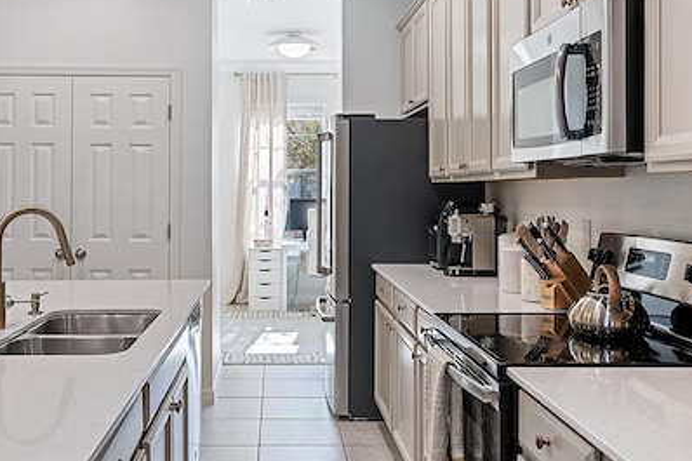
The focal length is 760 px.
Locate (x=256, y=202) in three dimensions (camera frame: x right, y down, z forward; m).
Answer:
(-0.97, -0.30, 8.14)

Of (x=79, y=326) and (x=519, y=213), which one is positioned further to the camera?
(x=519, y=213)

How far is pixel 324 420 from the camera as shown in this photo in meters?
4.40

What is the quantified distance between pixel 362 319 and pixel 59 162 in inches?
81.8

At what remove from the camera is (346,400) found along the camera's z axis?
4.42m

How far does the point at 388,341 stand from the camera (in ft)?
12.9

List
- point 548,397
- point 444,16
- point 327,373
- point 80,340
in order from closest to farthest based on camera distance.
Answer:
point 548,397 < point 80,340 < point 444,16 < point 327,373

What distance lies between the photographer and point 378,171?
4299 millimetres

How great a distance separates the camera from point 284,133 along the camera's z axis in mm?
8108

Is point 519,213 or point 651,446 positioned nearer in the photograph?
point 651,446

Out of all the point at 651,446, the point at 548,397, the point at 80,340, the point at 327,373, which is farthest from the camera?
the point at 327,373

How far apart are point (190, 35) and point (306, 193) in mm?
4042

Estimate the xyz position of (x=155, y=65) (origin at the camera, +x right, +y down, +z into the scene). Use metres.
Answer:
(-1.17, -1.02, 4.52)

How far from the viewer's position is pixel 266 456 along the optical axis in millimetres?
3800

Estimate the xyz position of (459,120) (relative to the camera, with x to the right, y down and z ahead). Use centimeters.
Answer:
(53, -52, 359)

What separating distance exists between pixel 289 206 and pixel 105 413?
703cm

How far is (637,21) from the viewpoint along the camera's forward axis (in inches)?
74.7

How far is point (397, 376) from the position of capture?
369 centimetres

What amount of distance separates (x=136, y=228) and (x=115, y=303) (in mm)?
1934

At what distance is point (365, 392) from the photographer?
14.5ft

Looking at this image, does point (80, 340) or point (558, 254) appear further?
point (558, 254)

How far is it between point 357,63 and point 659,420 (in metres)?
3.93

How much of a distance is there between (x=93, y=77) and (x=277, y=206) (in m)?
3.79
